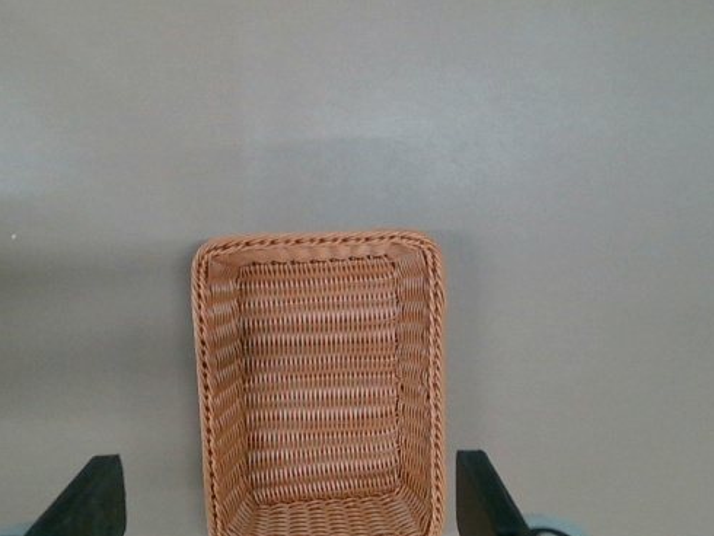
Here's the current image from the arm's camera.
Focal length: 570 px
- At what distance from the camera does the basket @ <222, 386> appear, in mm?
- 575 mm or so.
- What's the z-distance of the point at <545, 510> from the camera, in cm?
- That's 66 cm.
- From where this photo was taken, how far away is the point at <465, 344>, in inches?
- Roughly 25 in.
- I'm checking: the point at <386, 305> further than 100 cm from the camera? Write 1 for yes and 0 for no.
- 0
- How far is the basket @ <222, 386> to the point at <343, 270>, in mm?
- Estimated: 174 mm.
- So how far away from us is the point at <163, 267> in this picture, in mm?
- Roughly 595 mm from the viewpoint.
